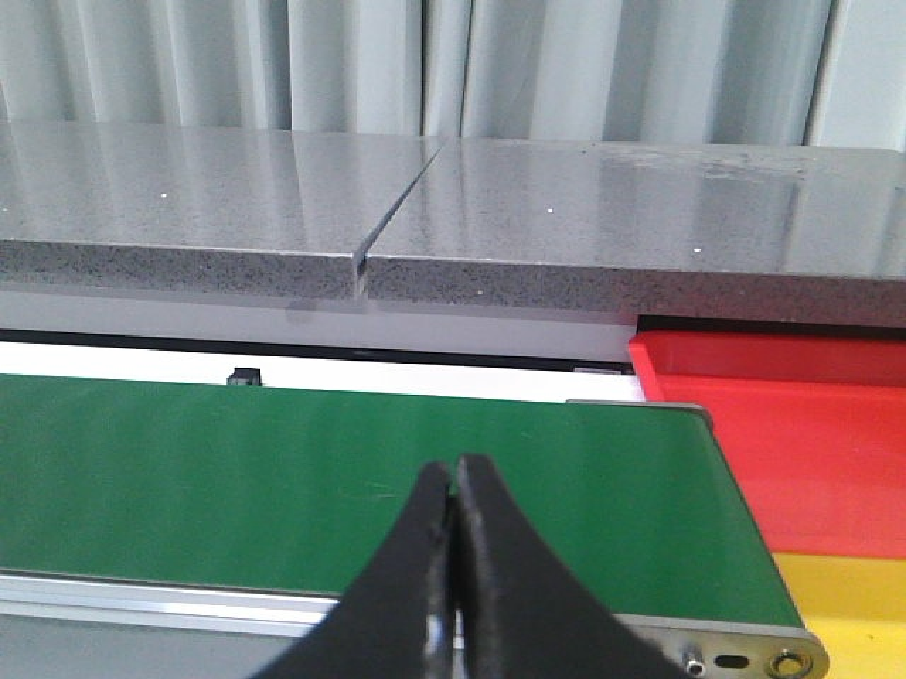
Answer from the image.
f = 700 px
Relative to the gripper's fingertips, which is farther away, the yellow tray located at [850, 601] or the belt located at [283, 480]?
the yellow tray
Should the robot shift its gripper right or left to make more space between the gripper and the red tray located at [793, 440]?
left
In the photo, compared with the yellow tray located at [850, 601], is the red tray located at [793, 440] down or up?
up
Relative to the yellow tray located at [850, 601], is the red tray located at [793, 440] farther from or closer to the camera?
farther
